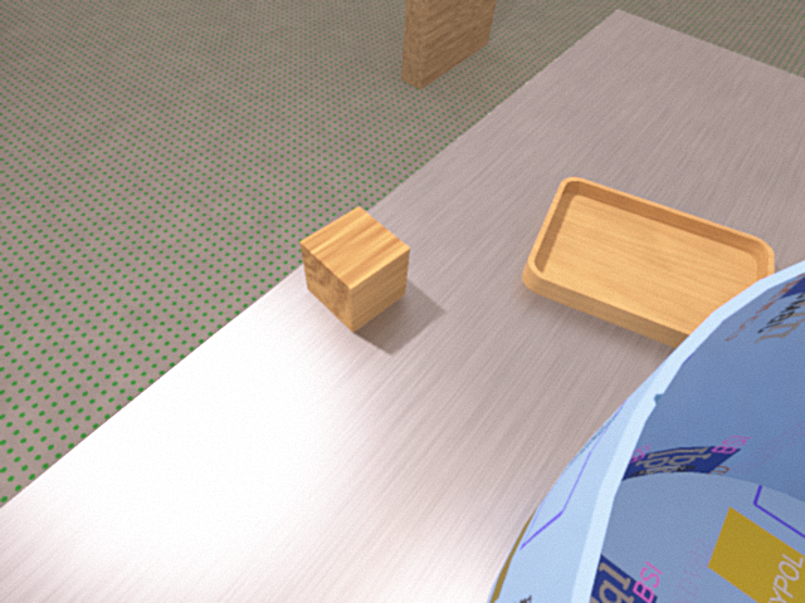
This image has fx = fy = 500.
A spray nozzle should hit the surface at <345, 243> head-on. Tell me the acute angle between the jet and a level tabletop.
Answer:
90 deg
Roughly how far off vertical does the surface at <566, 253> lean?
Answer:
90 deg
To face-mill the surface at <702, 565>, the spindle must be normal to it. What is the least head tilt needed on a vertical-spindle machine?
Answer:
0 deg
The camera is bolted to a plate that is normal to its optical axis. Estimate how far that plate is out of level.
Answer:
36 deg
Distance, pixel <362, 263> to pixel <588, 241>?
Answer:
16.1 cm
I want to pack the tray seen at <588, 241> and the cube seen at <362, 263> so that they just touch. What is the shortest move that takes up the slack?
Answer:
7.5 cm
